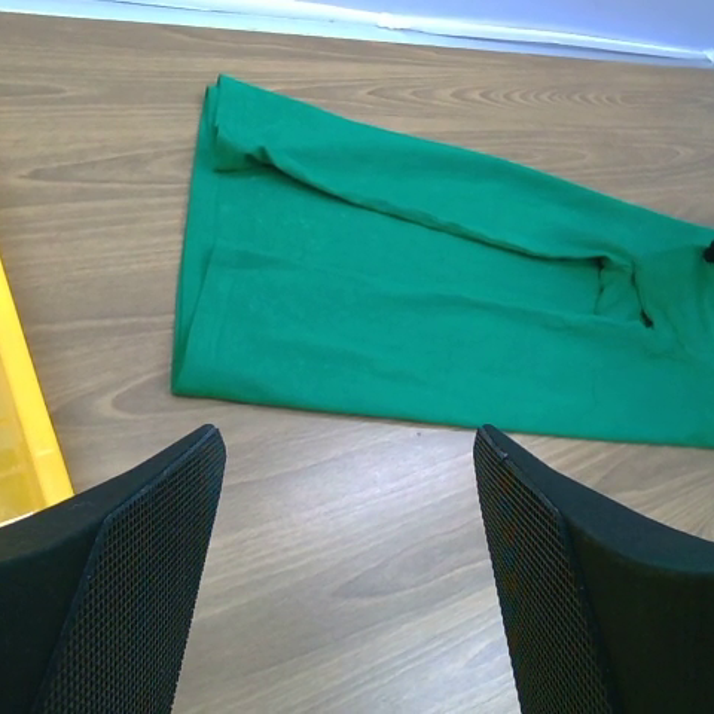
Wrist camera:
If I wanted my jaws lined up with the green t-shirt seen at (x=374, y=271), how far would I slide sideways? right 0.009 m
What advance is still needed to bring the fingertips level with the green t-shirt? roughly 0.254 m
